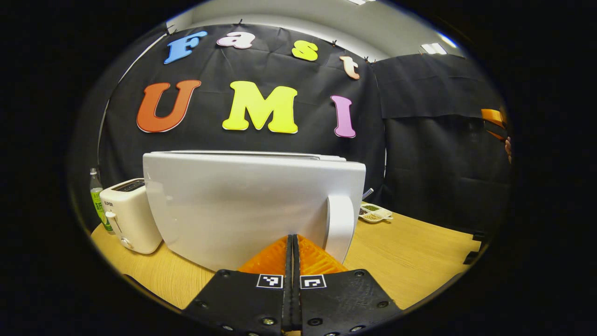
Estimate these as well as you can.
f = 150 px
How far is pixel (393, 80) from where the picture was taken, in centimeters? 72.9 cm
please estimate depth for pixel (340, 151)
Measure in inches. 29.7 in
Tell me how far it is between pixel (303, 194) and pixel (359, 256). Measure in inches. 11.1 in
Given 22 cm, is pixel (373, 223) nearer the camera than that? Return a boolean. false
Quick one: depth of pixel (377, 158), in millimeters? 886 mm
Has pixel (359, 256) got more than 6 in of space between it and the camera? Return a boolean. true
